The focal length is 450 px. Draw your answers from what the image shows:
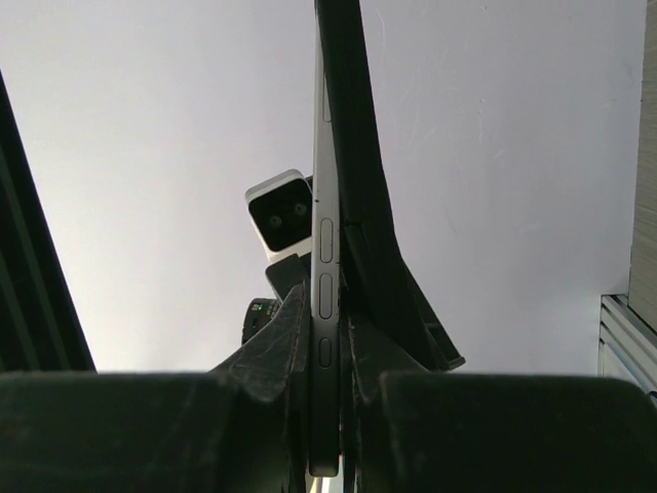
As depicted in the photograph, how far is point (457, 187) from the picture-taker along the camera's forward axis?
65.4 cm

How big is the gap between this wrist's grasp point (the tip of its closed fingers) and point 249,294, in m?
0.64

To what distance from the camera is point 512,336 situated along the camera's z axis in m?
0.71

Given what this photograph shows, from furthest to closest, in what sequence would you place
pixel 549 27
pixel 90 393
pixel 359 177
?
1. pixel 549 27
2. pixel 359 177
3. pixel 90 393

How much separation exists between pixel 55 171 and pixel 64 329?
61.31 inches

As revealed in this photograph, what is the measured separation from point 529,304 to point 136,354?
28.35 inches

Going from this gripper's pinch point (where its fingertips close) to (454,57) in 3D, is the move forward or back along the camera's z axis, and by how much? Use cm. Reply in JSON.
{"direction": "forward", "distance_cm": 45.3}

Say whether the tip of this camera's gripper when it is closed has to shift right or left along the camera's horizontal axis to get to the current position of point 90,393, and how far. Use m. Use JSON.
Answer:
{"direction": "left", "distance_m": 0.017}

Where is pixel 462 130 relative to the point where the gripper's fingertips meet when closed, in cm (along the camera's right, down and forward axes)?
(19.2, -18.2, 48.0)

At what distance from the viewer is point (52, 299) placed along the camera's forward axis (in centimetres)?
201.3

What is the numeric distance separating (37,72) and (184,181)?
0.966 ft

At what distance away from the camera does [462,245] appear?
2.226ft

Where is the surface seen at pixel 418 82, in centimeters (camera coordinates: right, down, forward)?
(12.7, -23.0, 62.1)

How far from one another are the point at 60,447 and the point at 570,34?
69.7 cm

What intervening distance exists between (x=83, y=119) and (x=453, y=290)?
0.66 metres

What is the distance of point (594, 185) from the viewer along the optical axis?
2.027 feet

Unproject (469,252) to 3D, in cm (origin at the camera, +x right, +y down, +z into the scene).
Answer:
(21.8, 0.9, 68.0)

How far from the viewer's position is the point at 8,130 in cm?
189.4

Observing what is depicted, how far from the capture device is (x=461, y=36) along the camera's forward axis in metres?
0.59

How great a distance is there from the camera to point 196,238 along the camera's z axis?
761 millimetres

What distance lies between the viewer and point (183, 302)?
2.644ft

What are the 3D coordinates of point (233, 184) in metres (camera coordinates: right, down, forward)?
(-0.152, -0.100, 0.718)

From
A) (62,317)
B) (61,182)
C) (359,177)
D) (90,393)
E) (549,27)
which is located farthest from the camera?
(62,317)

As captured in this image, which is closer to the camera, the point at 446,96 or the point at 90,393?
the point at 90,393

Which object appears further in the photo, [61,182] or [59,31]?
[61,182]

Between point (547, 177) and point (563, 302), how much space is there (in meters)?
0.20
